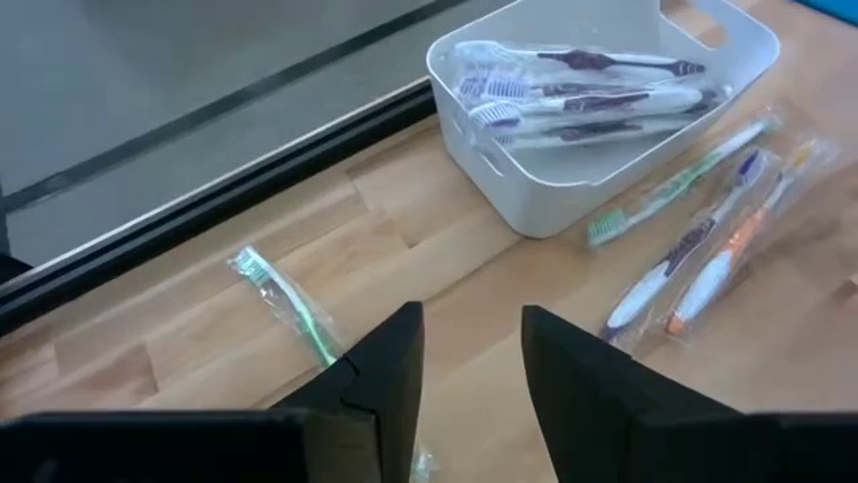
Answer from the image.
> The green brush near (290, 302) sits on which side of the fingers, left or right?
left
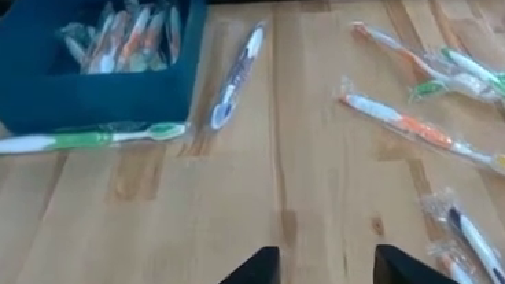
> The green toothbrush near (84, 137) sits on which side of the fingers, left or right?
left
